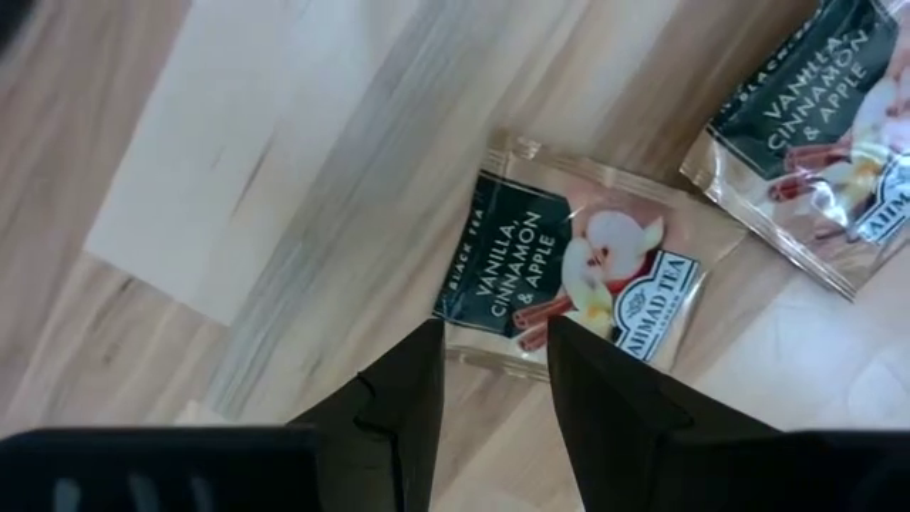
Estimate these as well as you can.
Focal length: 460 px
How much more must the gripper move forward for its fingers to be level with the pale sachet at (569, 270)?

2.5 cm

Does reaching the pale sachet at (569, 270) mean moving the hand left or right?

Right

